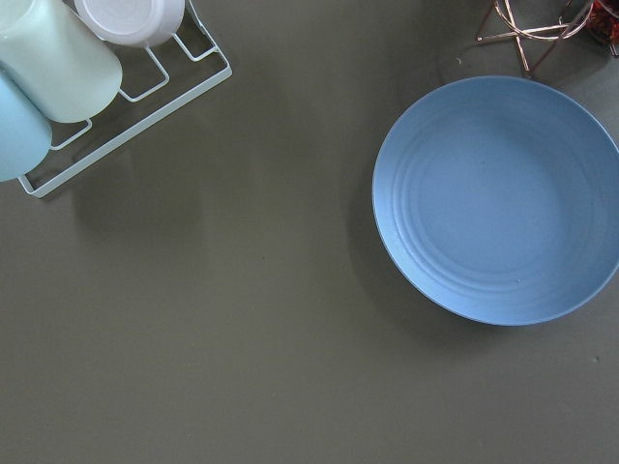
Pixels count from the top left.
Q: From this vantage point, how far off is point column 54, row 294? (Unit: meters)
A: 0.421 m
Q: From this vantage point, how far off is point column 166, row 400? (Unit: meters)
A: 0.400 m
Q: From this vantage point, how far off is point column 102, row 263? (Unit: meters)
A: 0.424 m
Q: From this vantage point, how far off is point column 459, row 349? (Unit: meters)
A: 0.398 m
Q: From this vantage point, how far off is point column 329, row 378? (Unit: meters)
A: 0.398 m
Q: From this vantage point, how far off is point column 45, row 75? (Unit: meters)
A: 0.319 m
